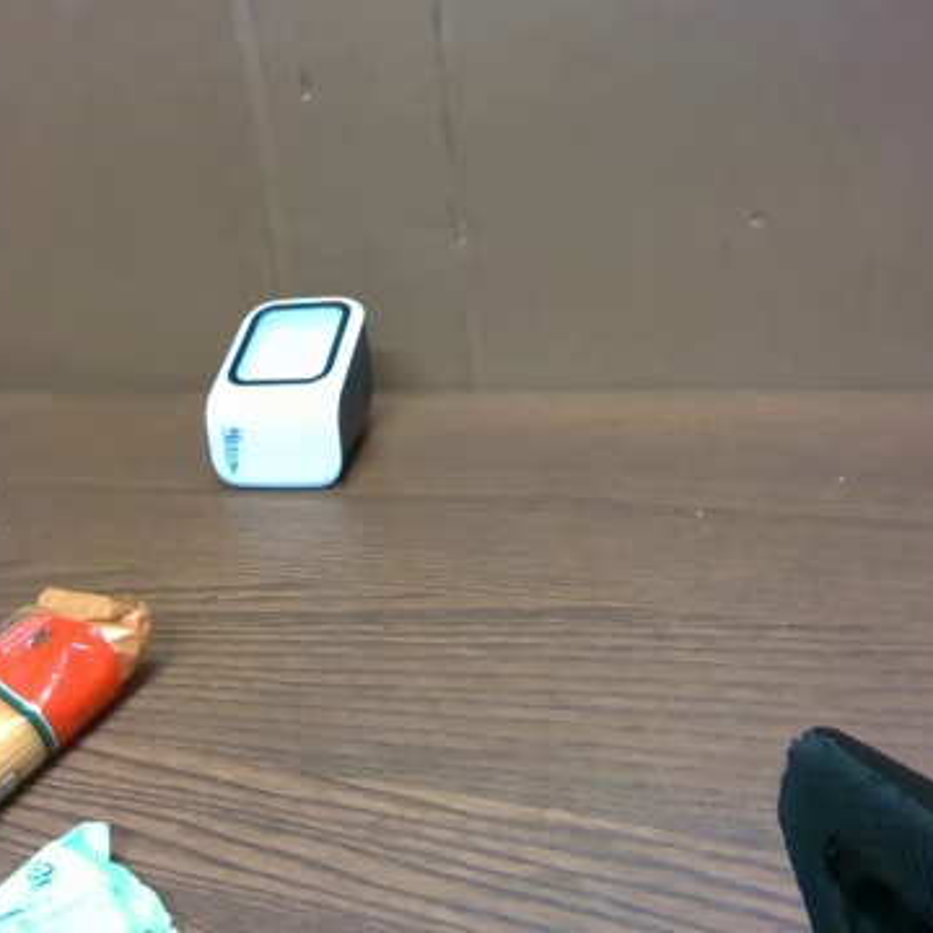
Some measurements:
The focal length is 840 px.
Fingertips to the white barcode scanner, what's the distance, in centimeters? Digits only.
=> 43.4
